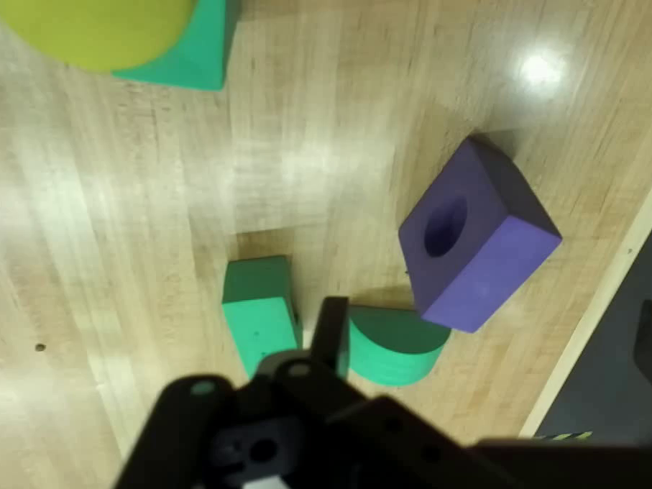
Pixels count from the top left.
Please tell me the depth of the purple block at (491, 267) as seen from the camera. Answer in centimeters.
26.4 cm or so.

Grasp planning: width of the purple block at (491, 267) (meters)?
0.088 m, roughly.

